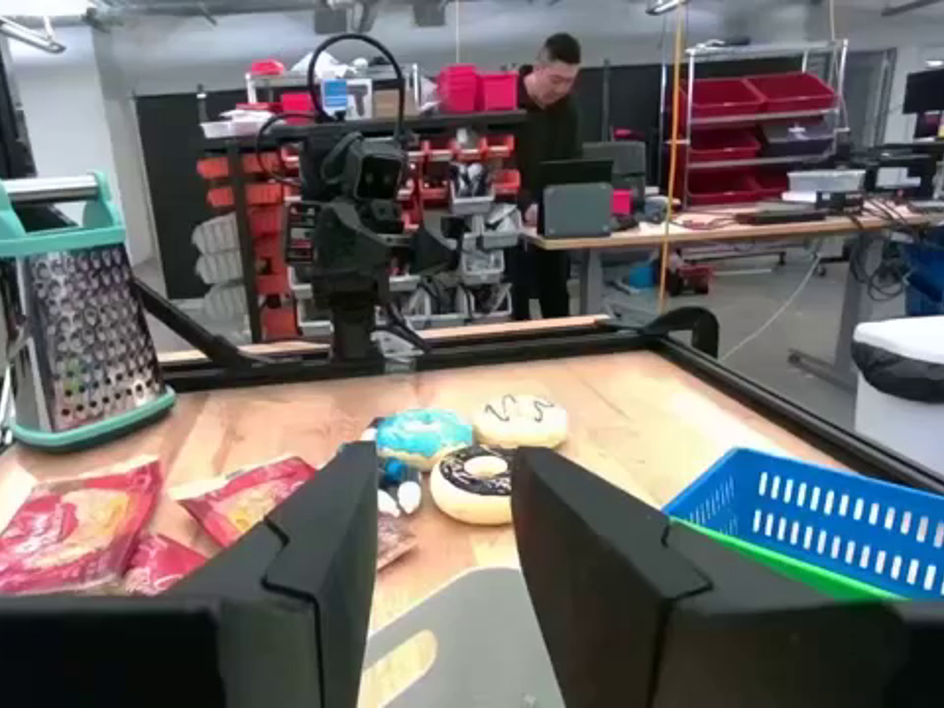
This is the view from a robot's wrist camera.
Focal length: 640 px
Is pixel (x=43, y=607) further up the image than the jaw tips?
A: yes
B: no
B
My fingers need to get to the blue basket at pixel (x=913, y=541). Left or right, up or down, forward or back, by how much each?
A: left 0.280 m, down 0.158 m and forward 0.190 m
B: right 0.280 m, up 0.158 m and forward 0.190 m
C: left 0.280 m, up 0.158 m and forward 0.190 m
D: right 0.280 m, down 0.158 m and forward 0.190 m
D
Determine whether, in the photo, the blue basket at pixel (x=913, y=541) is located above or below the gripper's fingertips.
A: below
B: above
A
